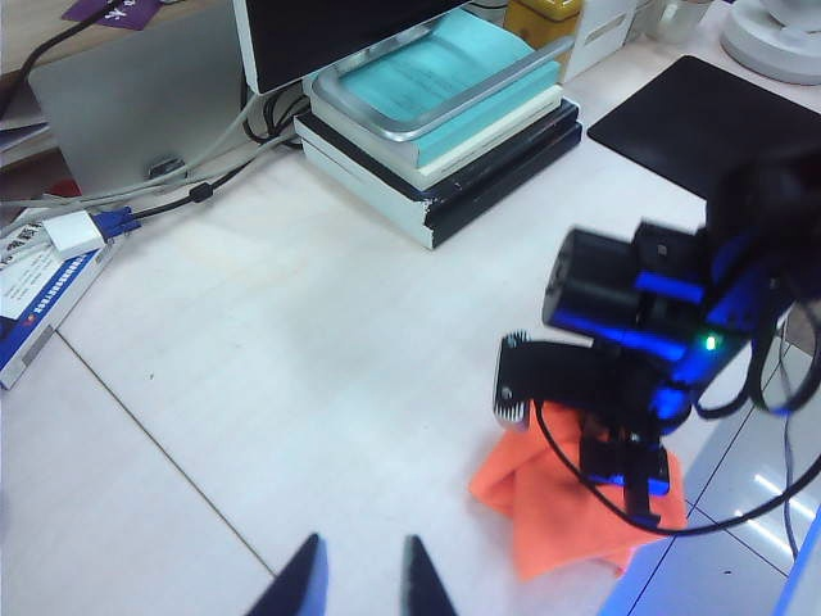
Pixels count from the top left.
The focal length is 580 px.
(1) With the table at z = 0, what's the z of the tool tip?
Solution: ~0.356 m
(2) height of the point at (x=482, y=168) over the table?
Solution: ~0.047 m
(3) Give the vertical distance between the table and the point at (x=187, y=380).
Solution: ~0.000 m
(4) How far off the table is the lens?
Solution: ~0.455 m
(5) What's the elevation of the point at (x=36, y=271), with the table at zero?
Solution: ~0.024 m
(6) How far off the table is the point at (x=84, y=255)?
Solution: ~0.022 m
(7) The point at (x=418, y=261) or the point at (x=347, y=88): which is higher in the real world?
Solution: the point at (x=347, y=88)
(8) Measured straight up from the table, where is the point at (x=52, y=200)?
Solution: ~0.032 m
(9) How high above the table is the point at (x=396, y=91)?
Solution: ~0.099 m
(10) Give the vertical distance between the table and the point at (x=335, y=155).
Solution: ~0.038 m
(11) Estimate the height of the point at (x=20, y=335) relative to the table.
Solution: ~0.024 m
